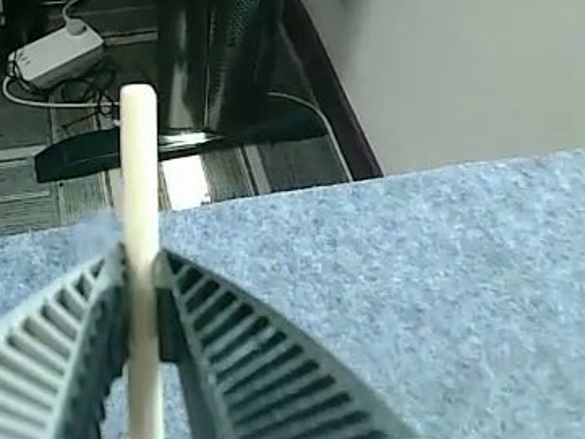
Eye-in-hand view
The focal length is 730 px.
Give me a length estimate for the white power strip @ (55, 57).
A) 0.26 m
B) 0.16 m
B
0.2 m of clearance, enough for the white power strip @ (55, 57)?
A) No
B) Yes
B
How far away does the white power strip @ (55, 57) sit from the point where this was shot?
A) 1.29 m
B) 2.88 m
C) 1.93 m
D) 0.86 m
A
